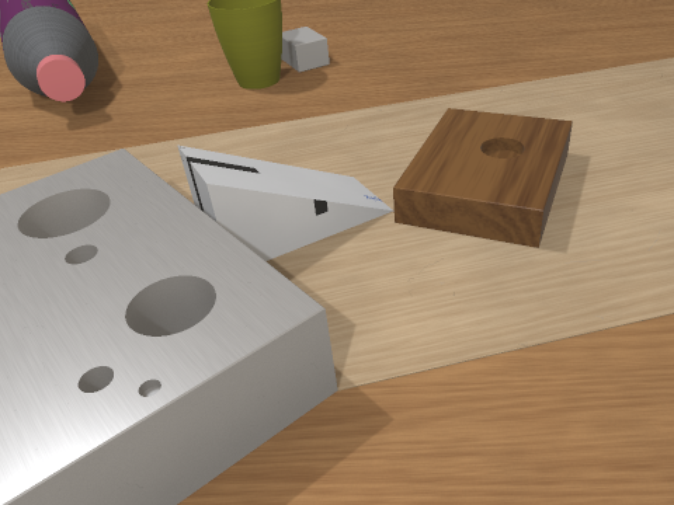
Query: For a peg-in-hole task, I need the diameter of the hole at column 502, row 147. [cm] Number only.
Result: 2
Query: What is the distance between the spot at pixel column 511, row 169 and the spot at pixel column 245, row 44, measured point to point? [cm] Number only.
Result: 24
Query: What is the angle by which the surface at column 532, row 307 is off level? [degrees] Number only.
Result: 0
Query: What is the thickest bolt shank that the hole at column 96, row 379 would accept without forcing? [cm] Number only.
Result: 1
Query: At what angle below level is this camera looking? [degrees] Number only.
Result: 37
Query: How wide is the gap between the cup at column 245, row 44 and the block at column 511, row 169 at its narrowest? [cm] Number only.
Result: 16
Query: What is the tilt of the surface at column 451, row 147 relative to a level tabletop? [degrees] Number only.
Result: 0
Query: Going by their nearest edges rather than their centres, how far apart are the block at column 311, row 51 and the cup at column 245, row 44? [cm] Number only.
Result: 1
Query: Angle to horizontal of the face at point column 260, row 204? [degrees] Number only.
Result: 90
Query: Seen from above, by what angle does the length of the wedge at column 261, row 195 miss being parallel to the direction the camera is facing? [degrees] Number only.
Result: 66
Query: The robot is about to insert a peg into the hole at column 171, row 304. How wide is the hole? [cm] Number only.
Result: 3
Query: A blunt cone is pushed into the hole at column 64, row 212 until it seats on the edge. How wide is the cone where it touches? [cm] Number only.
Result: 4
